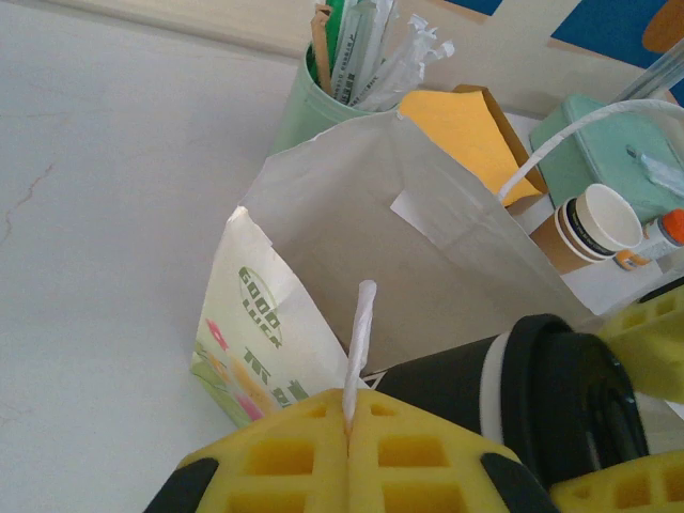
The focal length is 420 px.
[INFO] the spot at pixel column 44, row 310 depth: 0.346m
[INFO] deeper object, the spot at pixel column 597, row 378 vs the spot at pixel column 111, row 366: the spot at pixel column 111, row 366
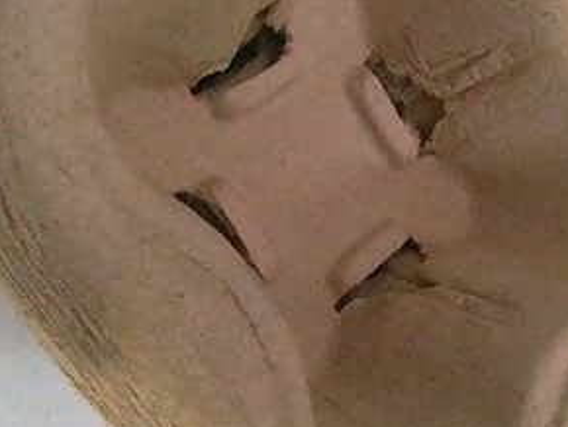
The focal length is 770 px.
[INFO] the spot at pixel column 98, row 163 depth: 0.082m
